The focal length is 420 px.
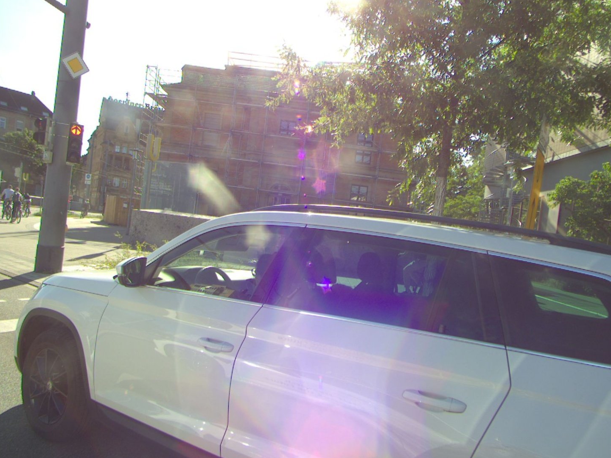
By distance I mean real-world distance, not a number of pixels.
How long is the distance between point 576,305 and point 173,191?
81.0ft

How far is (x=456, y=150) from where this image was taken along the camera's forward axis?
5.00 m

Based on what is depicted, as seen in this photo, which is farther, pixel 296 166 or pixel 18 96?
pixel 18 96

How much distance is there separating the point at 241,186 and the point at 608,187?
73.9 feet

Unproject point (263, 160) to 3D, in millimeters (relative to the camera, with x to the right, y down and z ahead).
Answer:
(-3268, -5118, 32592)

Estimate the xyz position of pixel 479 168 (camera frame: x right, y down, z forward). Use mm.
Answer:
(2302, -766, 5566)

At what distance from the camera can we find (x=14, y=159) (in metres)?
68.1

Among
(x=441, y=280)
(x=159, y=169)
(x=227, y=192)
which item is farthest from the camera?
(x=227, y=192)

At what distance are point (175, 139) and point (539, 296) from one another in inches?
1368

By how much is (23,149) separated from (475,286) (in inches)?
3260

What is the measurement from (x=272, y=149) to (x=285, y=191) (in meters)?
3.44

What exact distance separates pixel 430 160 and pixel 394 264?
12.2ft

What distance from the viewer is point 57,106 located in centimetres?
891

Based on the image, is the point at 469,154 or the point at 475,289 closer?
the point at 475,289

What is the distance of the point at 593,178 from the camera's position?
1981cm

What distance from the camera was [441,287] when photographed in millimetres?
1658

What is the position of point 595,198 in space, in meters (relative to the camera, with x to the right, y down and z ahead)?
(13.96, -1.42, 20.23)

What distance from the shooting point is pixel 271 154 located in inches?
1279

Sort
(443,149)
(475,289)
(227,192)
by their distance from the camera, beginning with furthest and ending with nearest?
(227,192)
(443,149)
(475,289)

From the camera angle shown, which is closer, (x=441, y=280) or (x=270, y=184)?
(x=441, y=280)

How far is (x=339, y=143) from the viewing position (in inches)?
251

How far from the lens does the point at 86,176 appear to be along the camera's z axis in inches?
1554

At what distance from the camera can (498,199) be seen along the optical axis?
117 ft
